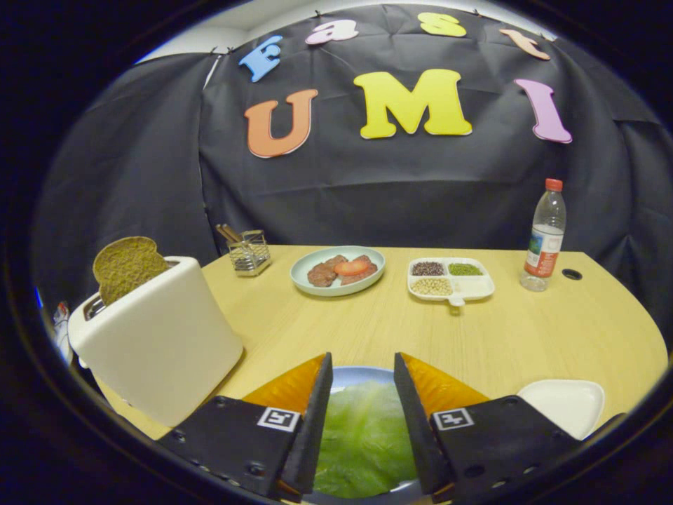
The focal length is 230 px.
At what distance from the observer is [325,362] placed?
12.8 cm

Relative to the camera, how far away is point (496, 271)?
1.310 feet

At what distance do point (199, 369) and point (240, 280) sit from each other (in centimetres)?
36.7

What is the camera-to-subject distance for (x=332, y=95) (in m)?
0.609

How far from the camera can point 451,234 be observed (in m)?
0.646

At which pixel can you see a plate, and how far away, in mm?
(355, 375), 207 mm

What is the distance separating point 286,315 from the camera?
37.2 centimetres

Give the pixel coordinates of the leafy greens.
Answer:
(364,438)

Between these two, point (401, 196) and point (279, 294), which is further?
point (401, 196)

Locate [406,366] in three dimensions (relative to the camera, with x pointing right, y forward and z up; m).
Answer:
(0.040, 0.116, -0.080)

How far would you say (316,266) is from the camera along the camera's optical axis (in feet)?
1.664

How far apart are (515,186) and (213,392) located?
0.900 metres

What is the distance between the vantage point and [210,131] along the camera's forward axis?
0.782 m

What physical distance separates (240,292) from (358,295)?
0.894 ft

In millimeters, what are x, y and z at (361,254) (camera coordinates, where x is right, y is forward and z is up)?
(59, 542, -5)

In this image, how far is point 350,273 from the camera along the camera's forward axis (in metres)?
0.454

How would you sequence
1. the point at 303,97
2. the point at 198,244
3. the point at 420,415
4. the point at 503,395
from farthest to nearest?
the point at 198,244, the point at 303,97, the point at 503,395, the point at 420,415

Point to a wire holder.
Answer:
(249, 251)

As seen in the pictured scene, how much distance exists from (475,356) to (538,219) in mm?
290

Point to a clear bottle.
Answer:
(544,235)

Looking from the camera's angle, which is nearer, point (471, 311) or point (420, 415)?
point (420, 415)

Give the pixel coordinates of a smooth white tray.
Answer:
(568,403)

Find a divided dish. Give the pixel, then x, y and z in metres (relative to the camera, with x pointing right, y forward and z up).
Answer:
(450, 278), at (0.212, 0.383, -0.055)
